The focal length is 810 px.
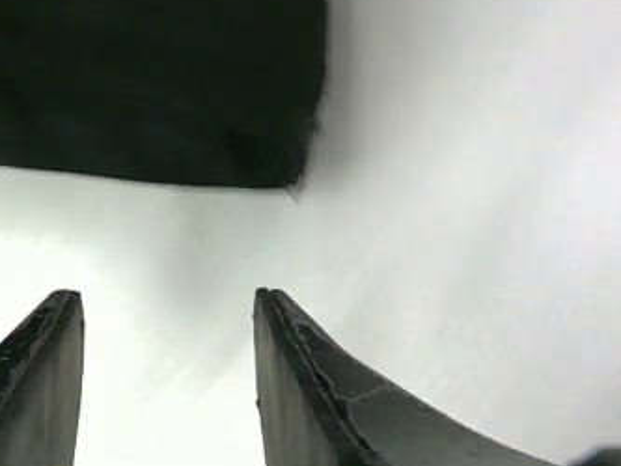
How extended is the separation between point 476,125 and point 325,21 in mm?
61

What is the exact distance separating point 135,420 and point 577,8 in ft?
0.655

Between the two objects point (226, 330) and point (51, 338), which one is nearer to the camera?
point (51, 338)

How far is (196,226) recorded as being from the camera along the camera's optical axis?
0.909ft

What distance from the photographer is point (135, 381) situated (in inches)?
10.93

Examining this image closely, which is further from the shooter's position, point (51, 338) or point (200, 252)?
point (200, 252)

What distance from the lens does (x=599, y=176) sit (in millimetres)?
270

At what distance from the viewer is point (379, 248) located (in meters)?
0.274

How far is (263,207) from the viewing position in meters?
0.276

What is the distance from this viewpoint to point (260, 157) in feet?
0.866

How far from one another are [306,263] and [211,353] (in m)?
0.045

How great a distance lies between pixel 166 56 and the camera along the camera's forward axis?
22.9 cm

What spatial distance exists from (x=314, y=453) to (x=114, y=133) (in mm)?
204

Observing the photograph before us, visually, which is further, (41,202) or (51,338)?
(41,202)

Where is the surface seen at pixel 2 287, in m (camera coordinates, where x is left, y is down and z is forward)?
(0.112, 0.020, 0.281)

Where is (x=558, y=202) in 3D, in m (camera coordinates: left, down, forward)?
(-0.077, -0.010, 0.271)

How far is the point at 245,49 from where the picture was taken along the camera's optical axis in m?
0.234

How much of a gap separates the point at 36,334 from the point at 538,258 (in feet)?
0.634

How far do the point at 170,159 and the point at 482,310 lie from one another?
113 millimetres

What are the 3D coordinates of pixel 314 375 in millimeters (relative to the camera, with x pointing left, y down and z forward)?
(0, 18, 101)

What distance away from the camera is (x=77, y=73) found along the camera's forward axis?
229mm
